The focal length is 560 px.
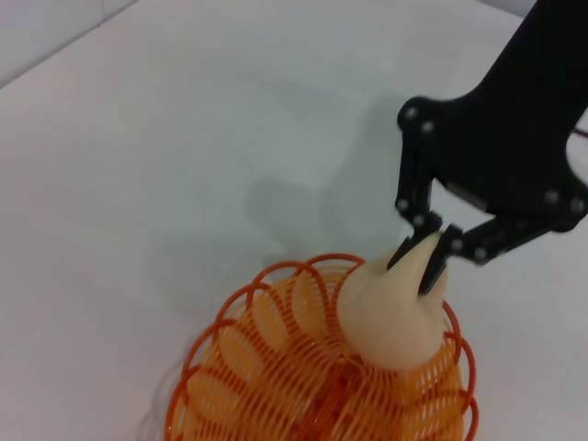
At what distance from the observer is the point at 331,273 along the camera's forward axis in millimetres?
318

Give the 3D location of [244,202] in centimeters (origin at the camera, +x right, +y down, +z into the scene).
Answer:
(-3.1, -1.5, 40.3)

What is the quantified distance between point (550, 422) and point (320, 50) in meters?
0.400

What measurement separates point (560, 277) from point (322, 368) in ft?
0.716

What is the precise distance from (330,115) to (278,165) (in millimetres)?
91

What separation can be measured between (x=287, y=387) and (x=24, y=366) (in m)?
0.136

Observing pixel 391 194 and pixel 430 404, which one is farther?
pixel 391 194

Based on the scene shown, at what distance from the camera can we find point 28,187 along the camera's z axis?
37.2cm

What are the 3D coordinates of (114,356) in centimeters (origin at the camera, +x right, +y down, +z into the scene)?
(-9.4, 7.2, 30.4)

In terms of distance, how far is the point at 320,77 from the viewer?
21.22 inches

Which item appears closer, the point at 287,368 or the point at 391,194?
the point at 287,368

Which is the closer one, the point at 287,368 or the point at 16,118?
the point at 287,368

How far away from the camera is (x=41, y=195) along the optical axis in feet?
1.214

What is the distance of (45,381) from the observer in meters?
0.288

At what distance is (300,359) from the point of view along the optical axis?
0.301m

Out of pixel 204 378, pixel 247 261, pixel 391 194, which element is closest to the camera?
pixel 204 378

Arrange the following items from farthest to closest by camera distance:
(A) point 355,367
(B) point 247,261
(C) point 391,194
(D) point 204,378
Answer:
1. (C) point 391,194
2. (B) point 247,261
3. (A) point 355,367
4. (D) point 204,378

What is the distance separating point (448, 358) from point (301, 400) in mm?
80

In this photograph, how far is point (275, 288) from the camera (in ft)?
0.980

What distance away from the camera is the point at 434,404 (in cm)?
28.1

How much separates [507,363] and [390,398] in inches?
4.05

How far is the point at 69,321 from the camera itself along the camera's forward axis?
0.313 metres

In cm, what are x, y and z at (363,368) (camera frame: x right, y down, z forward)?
(4.1, 7.9, 30.5)
